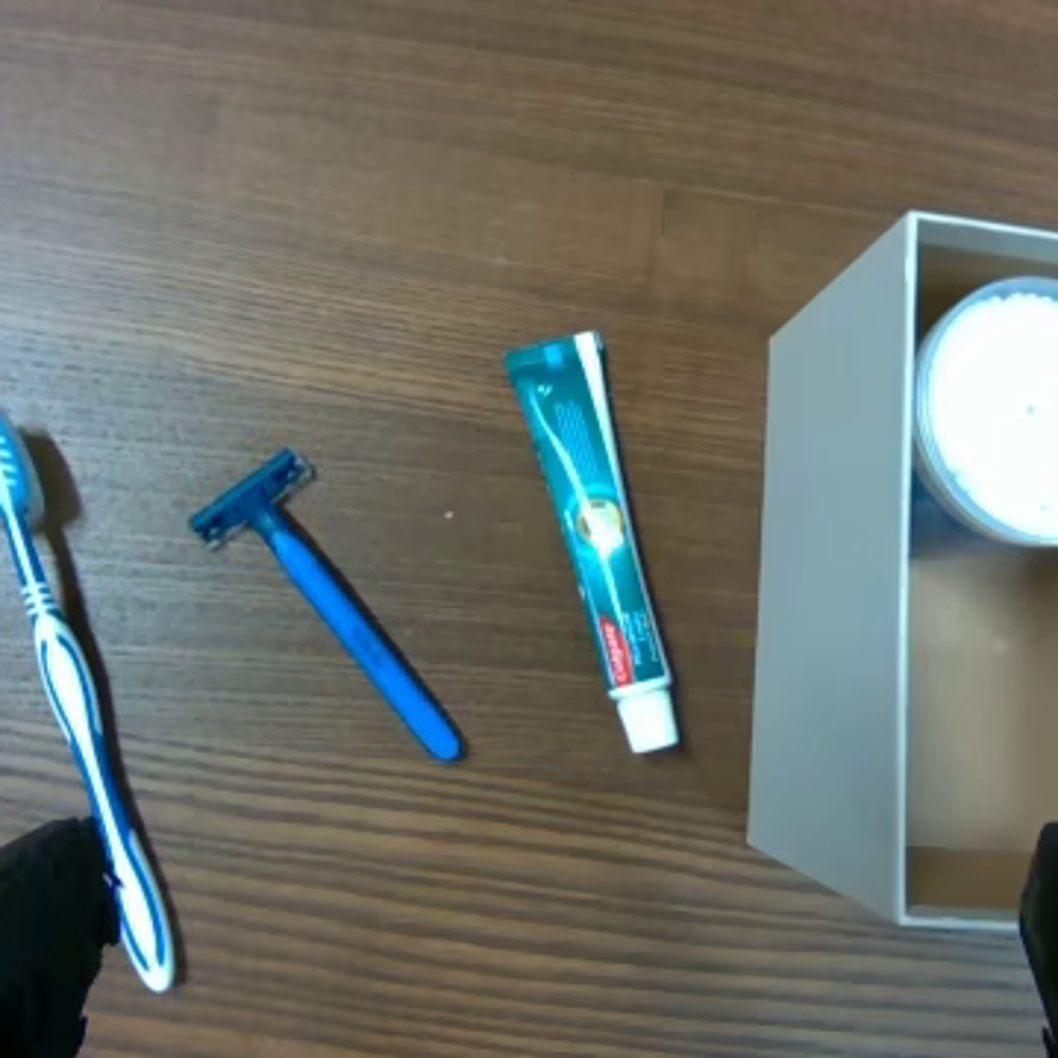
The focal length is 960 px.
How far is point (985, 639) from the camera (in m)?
0.352
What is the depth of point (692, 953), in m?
0.320
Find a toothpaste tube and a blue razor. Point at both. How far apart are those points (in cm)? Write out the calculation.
Toothpaste tube: at (553, 368), depth: about 33.1 cm
Blue razor: at (248, 509), depth: about 30.5 cm
Offset in the image plane: about 10.9 cm
Depth offset = 33.1 - 30.5 = 2.6 cm
Straight-line distance = sqrt(offset in the image plane^2 + depth offset^2) = sqrt(10.9^2 + 2.6^2) = 11.2 cm
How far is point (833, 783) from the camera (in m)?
0.267
